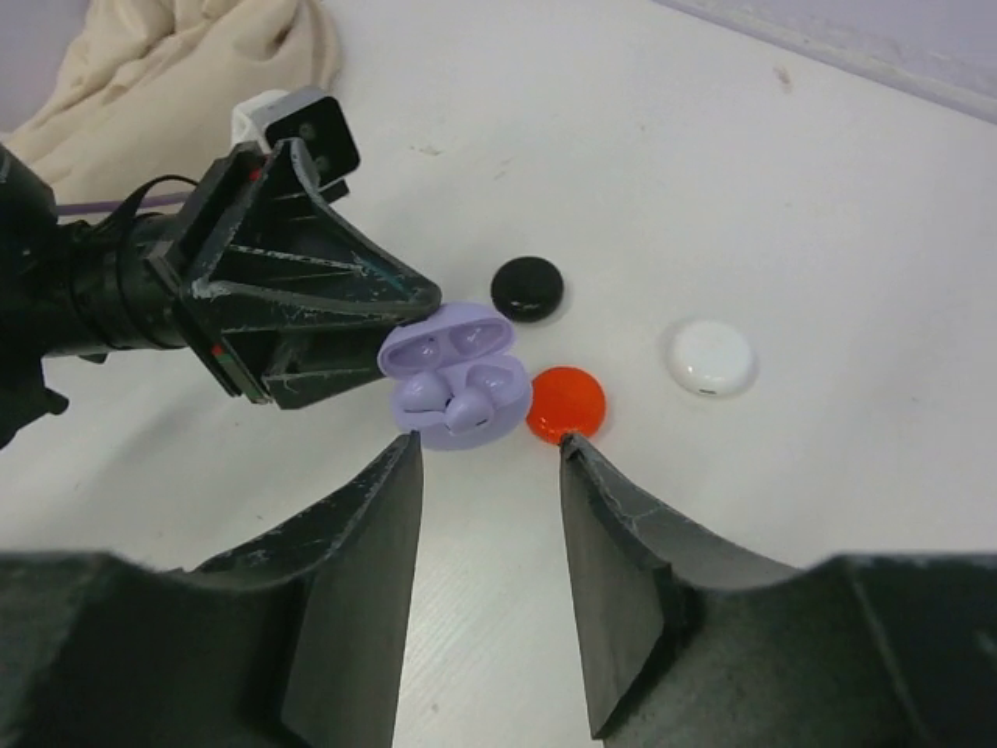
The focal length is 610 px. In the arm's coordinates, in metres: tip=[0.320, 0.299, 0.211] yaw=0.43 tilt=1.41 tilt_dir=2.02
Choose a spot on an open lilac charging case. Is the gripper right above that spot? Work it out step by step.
Open lilac charging case: at (457, 379)
Where the gripper would land: (536, 593)
Error right in the picture ≈ -0.017 m
Error up in the picture ≈ 0.042 m
Picture right, in the arm's axes = (cos(yaw), sin(yaw)) = (cos(0.43), sin(0.43)) = (0.909, 0.417)
Picture up, in the arm's axes = (-sin(yaw), cos(yaw)) = (-0.417, 0.909)
Move = error right × picture right + error up × picture up = -0.017 × (0.909, 0.417) + 0.042 × (-0.417, 0.909) = (-0.033, 0.031) m
New position = tip + move = (0.320, 0.299) + (-0.033, 0.031) = (0.287, 0.330) m
Length of the move = √((-0.033)² + 0.031²) = 0.045 m
Lined up (within 0.02 m)? 0.045 ≥ 0.02, so no
